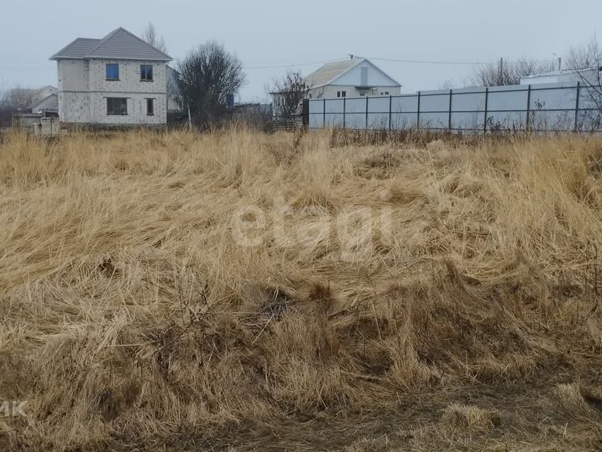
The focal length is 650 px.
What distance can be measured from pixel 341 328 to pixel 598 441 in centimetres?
165

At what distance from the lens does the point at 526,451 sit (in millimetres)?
2665

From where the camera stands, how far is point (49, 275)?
4733 millimetres

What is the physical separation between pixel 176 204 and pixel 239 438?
3.90 m

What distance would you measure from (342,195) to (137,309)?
3.00m

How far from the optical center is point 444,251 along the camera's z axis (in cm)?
526

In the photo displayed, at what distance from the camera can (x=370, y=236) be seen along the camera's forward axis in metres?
5.43

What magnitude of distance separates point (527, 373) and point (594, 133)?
6968mm

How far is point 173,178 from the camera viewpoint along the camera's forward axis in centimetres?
771

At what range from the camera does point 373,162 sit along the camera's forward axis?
7985mm

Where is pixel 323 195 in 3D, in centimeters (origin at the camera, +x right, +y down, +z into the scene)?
(23, -30, 649)

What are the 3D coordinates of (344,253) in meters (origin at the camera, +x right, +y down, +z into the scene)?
(0.35, 0.23, 5.21)

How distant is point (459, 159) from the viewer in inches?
301

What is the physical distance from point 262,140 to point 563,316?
6.57 metres

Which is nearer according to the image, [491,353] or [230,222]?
[491,353]

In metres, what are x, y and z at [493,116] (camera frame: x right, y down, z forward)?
(6.36, -3.63, 21.22)

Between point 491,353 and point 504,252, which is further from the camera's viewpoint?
point 504,252

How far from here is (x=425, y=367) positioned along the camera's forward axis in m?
3.57

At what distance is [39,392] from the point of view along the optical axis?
328cm

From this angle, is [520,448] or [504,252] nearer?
[520,448]

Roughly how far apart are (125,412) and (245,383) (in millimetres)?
617

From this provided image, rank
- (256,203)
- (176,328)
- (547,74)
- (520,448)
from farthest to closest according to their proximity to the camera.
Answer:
(547,74) > (256,203) > (176,328) > (520,448)

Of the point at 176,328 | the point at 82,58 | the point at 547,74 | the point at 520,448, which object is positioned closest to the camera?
the point at 520,448
